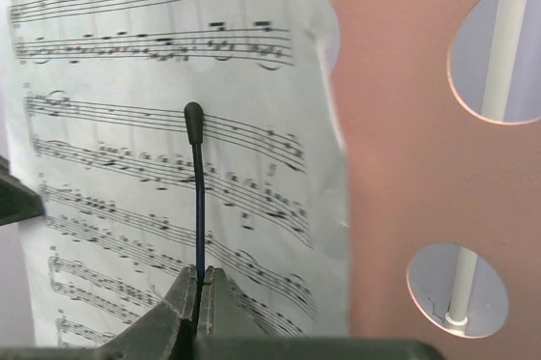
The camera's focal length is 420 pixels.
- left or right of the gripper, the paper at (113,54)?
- Left.
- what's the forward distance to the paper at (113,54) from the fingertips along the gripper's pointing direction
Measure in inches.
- Approx. 2.9 in.
